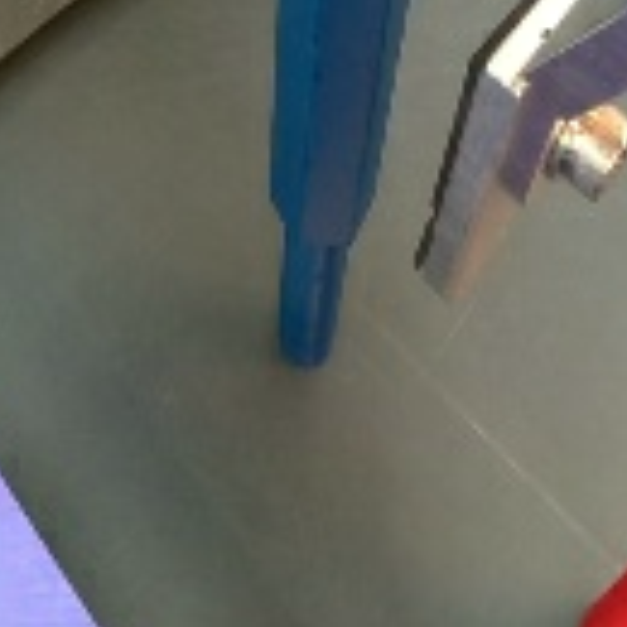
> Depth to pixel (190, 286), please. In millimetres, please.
Around 207 mm
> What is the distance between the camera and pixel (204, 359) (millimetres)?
Around 198 mm
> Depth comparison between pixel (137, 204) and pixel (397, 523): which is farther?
Pixel (137, 204)
